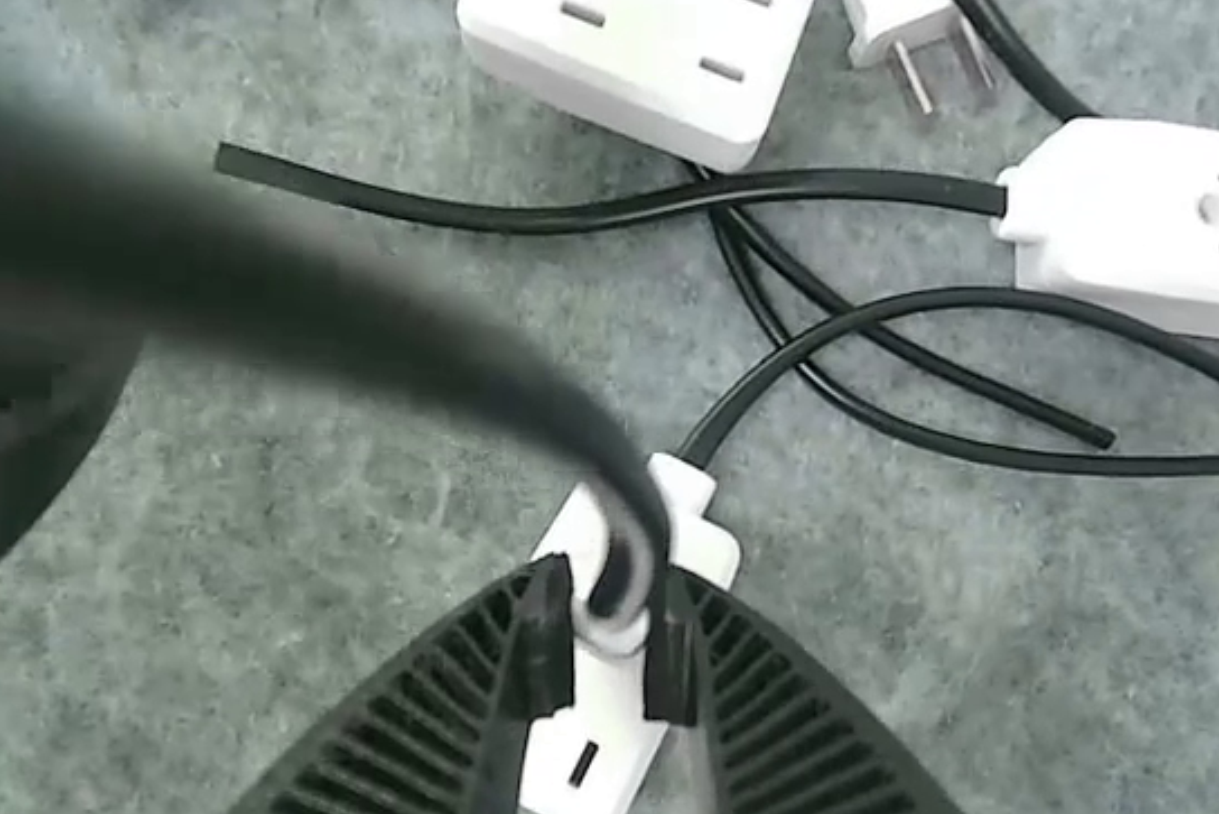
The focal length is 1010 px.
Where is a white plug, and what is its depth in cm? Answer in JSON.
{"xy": [1195, 232], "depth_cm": 16.3}
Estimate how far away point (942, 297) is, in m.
0.173
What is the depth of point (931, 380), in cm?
17.8
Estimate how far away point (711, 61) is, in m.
0.148
